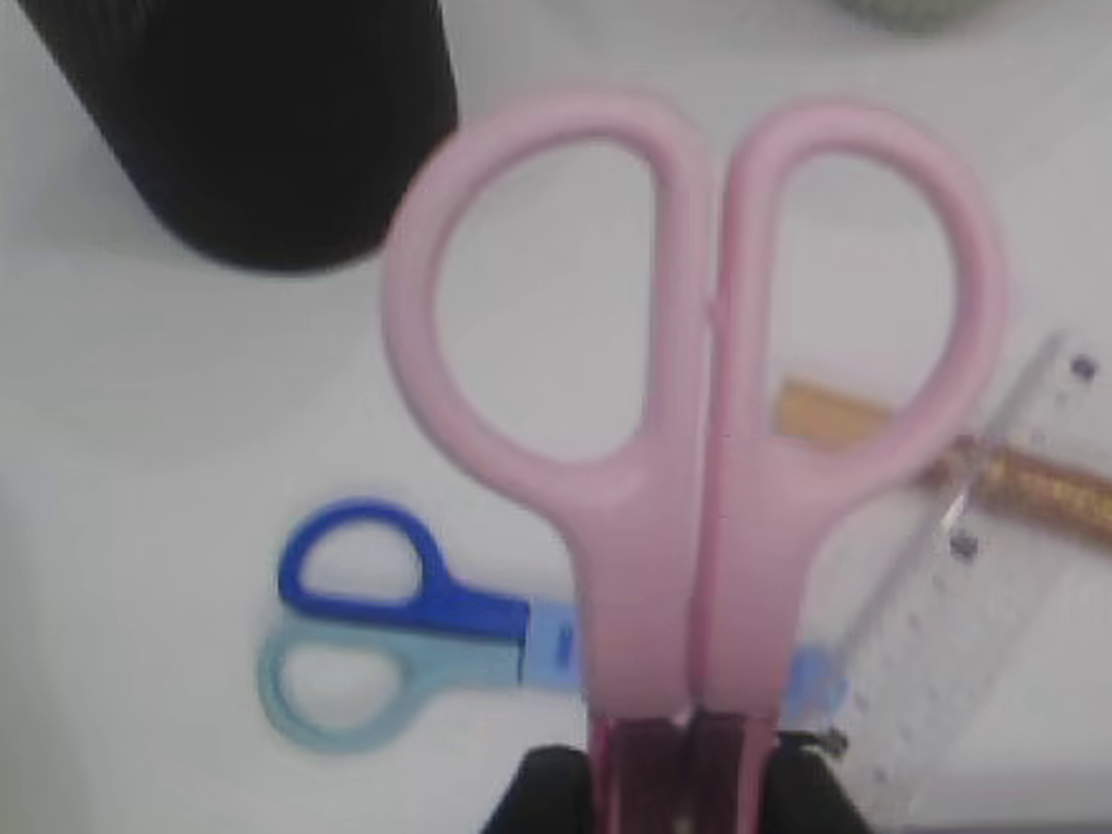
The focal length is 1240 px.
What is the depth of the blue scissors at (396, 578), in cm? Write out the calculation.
Physical span ≈ 4.5 cm
Endpoints: (374, 499), (430, 699)
Apparent span = sqrt((430 - 374)^2 + (699 - 499)^2) = 208 px
Depth = focal length * physical span / apparent span = 1240 * 4.5 / 208 = 26.8 cm
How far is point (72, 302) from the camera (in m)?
0.283
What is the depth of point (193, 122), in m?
0.233
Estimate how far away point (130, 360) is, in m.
0.279
